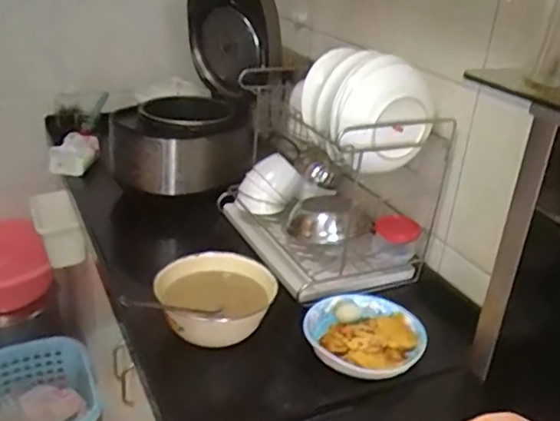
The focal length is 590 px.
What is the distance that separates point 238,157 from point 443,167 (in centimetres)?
53.4

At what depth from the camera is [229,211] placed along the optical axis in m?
1.345

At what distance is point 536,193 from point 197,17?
92.8cm

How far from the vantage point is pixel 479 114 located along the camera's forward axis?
1.024 m

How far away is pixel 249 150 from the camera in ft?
4.734

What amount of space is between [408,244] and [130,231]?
0.627m

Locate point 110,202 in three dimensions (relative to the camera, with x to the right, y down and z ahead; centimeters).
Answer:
(-42.5, -2.0, 147.6)

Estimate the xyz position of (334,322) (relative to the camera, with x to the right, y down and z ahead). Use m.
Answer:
(0.094, 0.193, 1.017)

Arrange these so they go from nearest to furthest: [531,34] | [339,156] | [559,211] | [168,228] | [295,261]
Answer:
1. [531,34]
2. [559,211]
3. [339,156]
4. [295,261]
5. [168,228]

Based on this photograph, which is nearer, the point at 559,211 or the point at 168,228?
the point at 559,211

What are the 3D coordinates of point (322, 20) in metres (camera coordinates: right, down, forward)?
(0.109, -0.488, 1.512)

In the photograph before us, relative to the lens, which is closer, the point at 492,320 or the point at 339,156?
the point at 492,320

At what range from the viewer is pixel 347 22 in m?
1.571

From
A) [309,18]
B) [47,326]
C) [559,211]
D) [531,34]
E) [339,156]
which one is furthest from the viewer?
[47,326]

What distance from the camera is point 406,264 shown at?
1.137 m

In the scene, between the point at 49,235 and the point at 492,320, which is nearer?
the point at 492,320

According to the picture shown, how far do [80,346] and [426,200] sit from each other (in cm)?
113.7

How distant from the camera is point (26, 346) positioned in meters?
1.774

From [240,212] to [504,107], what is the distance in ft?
1.947

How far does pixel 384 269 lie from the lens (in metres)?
1.115

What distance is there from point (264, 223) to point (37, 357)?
93.9 cm

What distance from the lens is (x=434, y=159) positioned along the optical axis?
1073 millimetres

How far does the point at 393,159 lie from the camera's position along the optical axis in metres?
1.034
